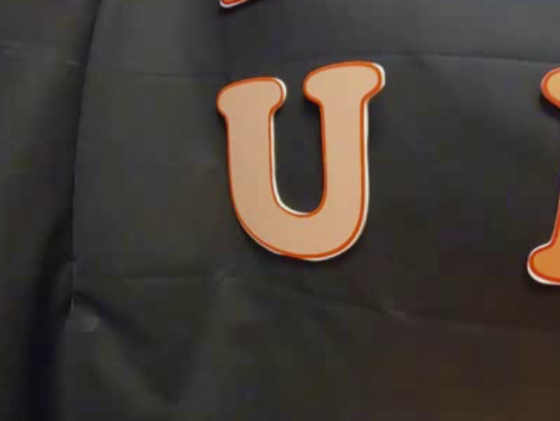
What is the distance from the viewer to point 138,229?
0.745 m

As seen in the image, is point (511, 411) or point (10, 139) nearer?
point (511, 411)

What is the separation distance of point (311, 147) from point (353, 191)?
0.104 m

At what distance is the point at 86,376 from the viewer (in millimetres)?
725

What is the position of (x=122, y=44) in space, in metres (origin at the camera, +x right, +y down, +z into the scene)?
(-0.302, -0.345, 0.746)

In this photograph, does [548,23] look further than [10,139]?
No

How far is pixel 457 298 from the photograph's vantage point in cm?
55.6

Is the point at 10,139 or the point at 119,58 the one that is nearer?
the point at 10,139

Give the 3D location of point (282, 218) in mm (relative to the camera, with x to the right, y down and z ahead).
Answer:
(4, 13, 690)

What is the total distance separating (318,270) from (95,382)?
481mm

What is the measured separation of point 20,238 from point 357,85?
1.924ft

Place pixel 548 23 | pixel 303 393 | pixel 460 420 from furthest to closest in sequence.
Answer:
1. pixel 303 393
2. pixel 460 420
3. pixel 548 23

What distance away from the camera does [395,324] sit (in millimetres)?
601

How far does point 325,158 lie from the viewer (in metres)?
0.639

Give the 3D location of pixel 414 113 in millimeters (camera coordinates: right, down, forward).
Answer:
(175, -151, 576)

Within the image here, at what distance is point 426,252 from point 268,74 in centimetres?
39.8

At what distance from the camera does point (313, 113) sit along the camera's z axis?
0.658 m

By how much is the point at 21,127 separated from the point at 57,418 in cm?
57.2

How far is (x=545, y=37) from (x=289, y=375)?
2.267 feet

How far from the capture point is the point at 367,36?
608mm

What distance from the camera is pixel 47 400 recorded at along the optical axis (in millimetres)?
670

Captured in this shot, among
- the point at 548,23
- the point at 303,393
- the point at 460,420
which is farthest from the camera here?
the point at 303,393

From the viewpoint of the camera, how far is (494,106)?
0.521m
